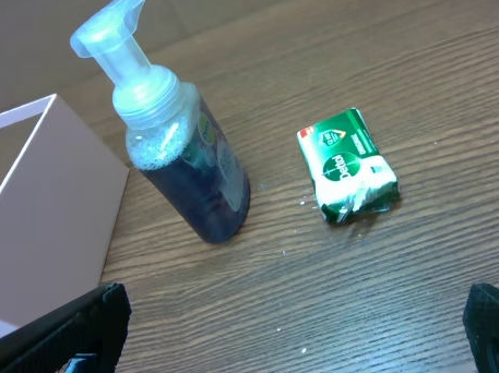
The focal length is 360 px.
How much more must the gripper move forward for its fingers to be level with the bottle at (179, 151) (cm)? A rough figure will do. 13 centimeters.
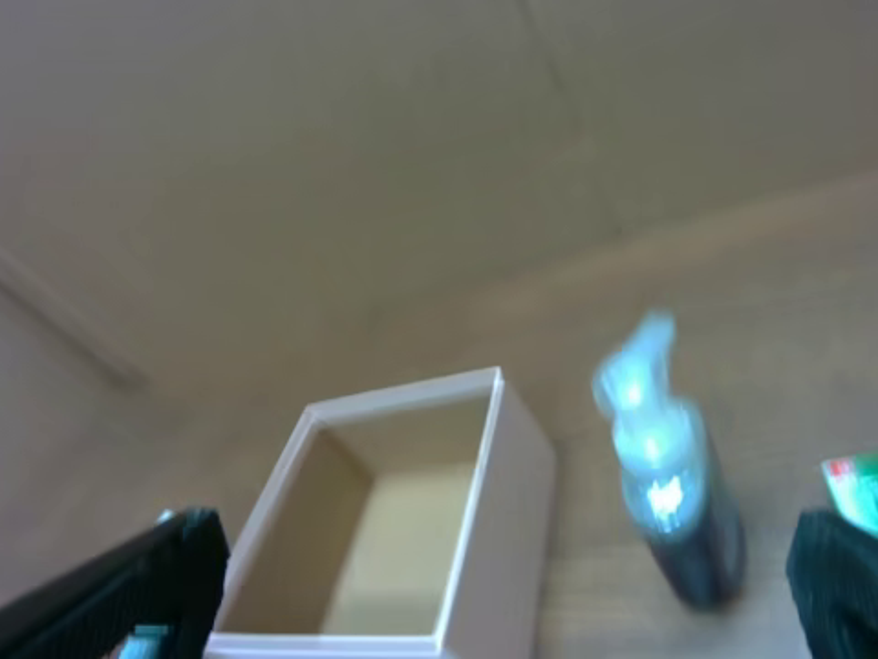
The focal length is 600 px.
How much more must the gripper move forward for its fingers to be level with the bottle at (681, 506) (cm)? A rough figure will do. 15 centimeters.
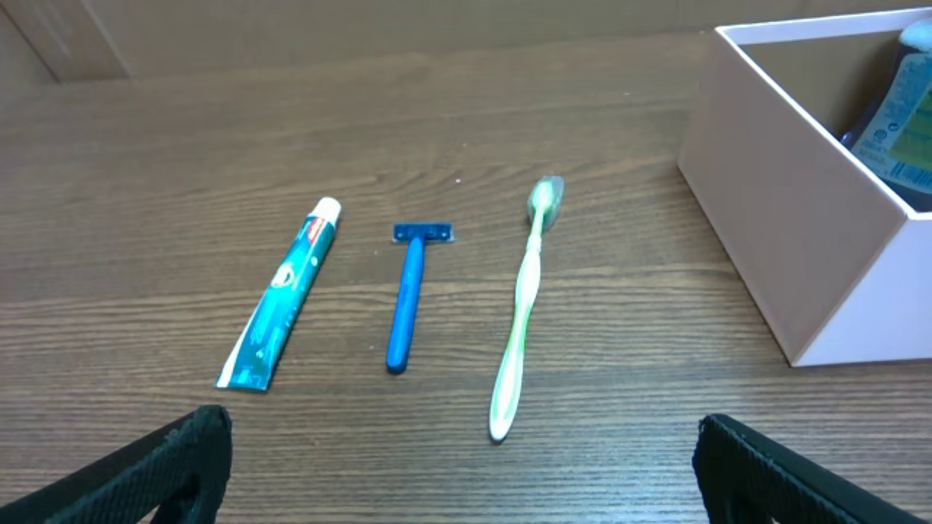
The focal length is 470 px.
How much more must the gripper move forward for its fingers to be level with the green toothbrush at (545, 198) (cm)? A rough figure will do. 24 centimeters.
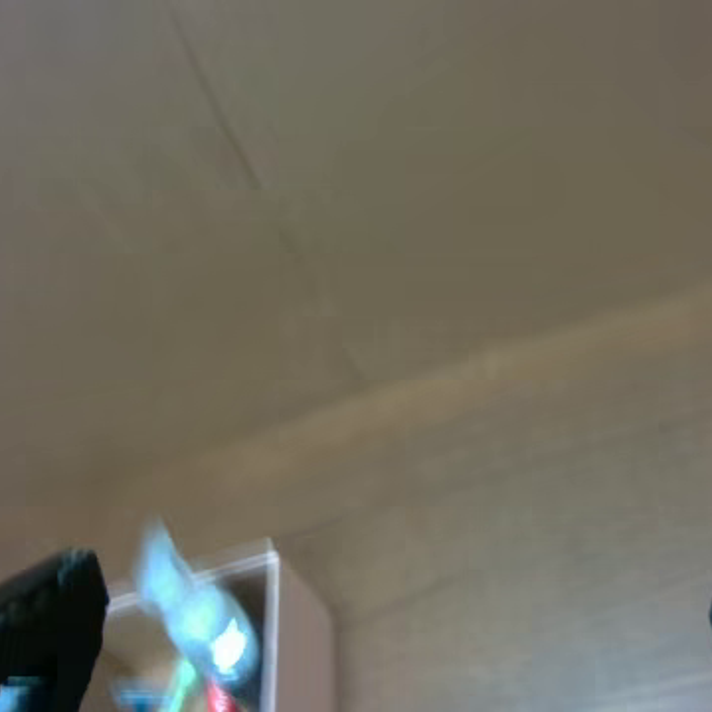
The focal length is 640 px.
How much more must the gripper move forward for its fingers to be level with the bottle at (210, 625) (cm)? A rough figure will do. 23 centimeters.
